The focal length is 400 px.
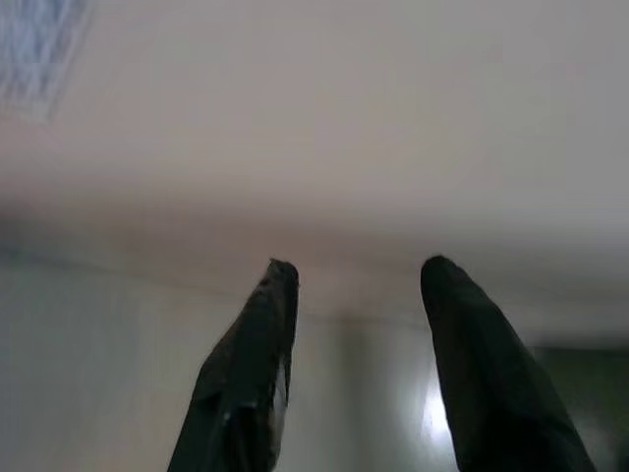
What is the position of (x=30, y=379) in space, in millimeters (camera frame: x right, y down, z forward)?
(-602, 300, 835)

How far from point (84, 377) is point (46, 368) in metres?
0.079

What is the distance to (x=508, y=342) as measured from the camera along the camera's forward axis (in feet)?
0.225

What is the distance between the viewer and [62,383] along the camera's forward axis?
0.838 m

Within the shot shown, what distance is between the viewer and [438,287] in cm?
9.2

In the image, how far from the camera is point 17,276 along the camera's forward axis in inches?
33.73

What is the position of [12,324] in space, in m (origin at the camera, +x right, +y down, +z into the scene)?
(-0.652, 0.191, 0.849)

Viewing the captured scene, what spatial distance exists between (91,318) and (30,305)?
0.441 ft

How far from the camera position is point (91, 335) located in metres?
0.850

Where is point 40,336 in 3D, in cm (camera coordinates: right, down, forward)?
(-59.0, 21.5, 84.7)

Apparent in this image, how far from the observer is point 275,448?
0.240ft

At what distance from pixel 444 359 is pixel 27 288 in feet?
3.330

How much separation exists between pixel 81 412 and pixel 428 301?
3.175ft

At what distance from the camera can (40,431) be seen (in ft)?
2.707

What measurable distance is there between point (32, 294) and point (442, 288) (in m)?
1.004

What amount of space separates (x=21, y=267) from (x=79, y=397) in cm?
30.2

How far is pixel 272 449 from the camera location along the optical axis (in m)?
0.069

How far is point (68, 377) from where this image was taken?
84.1cm
